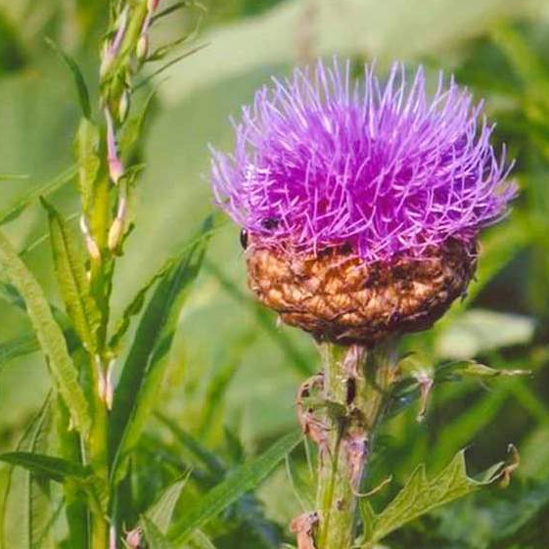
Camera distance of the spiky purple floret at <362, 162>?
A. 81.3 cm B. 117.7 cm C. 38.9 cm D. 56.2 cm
D

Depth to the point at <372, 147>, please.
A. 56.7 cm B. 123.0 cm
A

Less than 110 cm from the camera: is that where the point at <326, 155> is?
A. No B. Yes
B

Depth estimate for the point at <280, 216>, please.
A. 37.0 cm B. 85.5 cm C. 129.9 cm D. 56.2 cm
D

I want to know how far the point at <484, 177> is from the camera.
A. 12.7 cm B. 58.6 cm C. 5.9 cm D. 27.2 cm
B

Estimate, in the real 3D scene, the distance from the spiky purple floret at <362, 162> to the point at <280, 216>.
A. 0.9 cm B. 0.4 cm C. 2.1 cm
C

